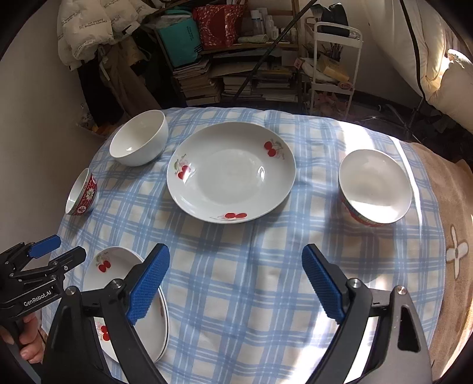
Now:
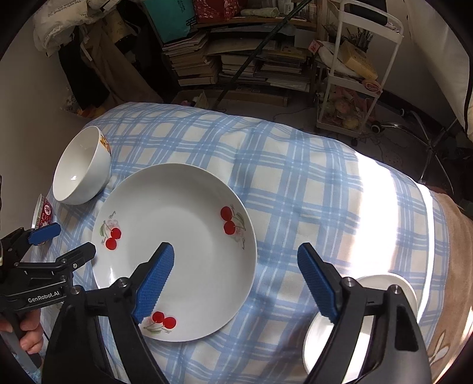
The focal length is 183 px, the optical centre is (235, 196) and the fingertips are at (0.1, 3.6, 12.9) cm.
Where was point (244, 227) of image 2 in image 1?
[282, 148]
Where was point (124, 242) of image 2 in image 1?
[192, 175]
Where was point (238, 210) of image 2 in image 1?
[276, 140]
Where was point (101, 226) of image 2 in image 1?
[175, 163]
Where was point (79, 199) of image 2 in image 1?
[139, 161]
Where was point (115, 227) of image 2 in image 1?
[186, 164]
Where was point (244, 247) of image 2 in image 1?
[284, 158]
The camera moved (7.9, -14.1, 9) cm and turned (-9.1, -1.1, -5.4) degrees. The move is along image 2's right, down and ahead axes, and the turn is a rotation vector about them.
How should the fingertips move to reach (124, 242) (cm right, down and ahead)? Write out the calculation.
Same point in image 1: (192, 175)
Lens distortion: too large to triangulate
Depth ≈ 18.7 cm
Right of the camera ≈ -13.6 cm
Down from the camera ≈ 5.6 cm
Offset = (right, down, depth) − fingertips = (-13.6, 5.6, 18.7) − (0.1, 3.6, 12.9) = (-13.7, 2.0, 5.8) cm
Would the fingertips close on that exact spot? no
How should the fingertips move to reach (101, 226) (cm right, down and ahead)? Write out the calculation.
Same point in image 1: (175, 163)
Lens distortion: too large to triangulate
Depth ≈ 17.4 cm
Right of the camera ≈ -16.1 cm
Down from the camera ≈ 3.7 cm
Offset = (right, down, depth) − fingertips = (-16.1, 3.7, 17.4) − (0.1, 3.6, 12.9) = (-16.2, 0.1, 4.5) cm
Would the fingertips close on that exact spot? no
